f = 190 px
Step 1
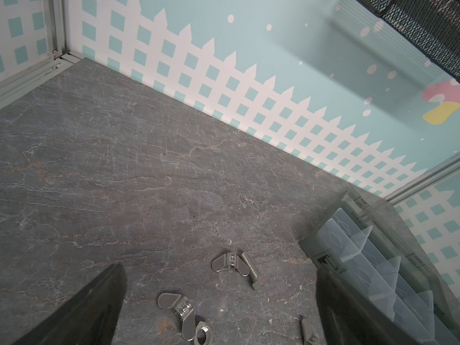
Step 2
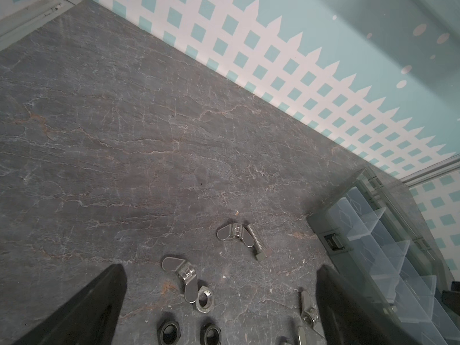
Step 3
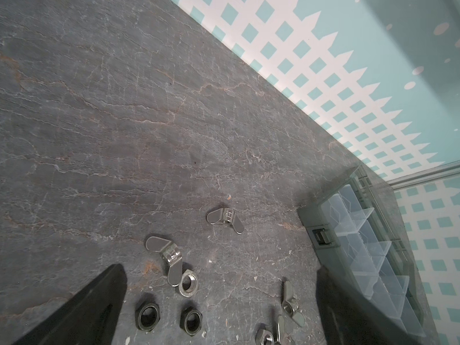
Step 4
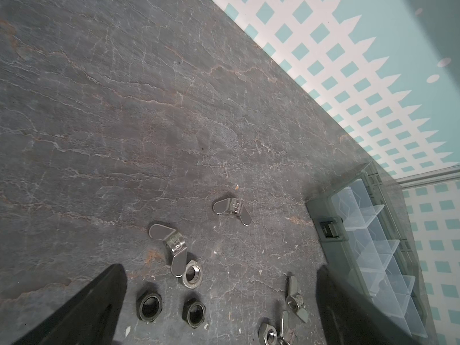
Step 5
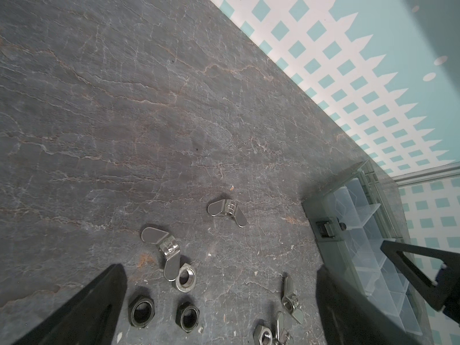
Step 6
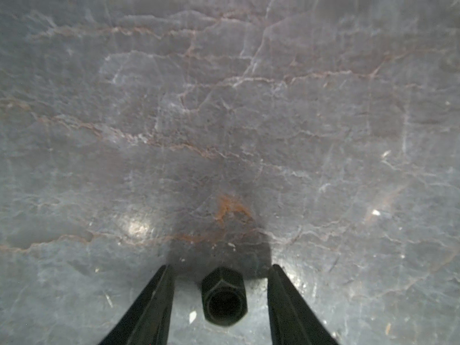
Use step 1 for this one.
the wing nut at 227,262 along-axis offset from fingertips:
14.0 cm
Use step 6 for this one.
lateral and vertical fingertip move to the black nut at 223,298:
0.3 cm right and 0.7 cm down
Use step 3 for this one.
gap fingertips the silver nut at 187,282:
15.4 cm
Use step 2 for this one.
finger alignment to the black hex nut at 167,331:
5.1 cm left and 14.4 cm down
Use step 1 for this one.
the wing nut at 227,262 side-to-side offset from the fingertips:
1.6 cm right
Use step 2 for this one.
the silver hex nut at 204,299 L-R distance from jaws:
1.6 cm left
